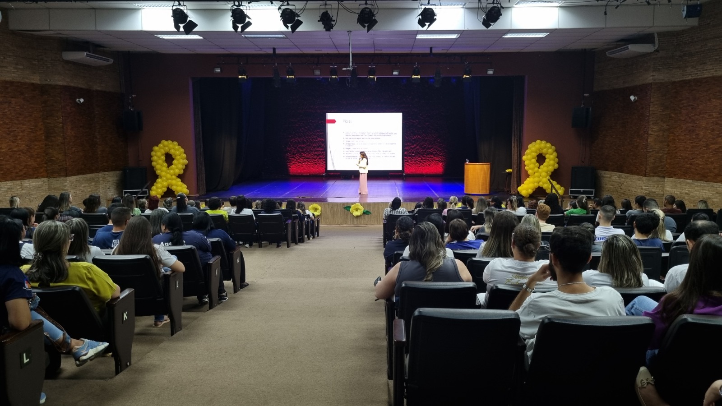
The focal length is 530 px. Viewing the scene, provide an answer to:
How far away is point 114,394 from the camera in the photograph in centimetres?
300

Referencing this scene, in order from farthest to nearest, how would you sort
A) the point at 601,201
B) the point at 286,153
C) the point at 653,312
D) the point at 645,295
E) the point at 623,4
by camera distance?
the point at 286,153, the point at 623,4, the point at 601,201, the point at 645,295, the point at 653,312

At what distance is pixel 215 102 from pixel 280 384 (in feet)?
45.7

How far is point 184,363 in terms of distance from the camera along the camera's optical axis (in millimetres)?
3451

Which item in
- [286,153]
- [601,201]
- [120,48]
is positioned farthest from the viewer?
[286,153]

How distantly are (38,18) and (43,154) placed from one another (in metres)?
2.89

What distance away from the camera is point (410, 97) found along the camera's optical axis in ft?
58.2

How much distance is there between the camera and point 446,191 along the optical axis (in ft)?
47.2

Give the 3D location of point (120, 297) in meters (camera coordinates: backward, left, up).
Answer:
(-3.32, 1.50, -0.59)

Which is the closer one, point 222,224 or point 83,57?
point 222,224

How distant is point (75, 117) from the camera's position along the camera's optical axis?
40.7ft

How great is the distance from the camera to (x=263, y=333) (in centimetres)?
410

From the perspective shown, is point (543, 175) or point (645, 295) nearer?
point (645, 295)

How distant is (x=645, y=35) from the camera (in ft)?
38.2

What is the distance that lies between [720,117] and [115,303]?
11.0 m

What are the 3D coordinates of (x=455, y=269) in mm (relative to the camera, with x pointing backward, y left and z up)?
(-3277, -577, -408)

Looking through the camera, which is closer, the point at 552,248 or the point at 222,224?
the point at 552,248

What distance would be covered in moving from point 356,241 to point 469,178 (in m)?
5.14

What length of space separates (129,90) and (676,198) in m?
13.6

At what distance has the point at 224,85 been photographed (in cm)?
1581

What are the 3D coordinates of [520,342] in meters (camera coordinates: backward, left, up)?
(-2.39, -0.72, -0.62)

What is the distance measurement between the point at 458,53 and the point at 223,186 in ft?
25.1

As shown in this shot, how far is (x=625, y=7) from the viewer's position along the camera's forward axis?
10109mm
